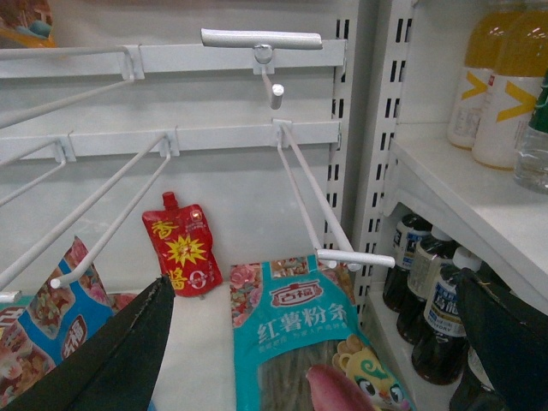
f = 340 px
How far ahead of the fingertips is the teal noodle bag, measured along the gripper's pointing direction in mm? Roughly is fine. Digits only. 191
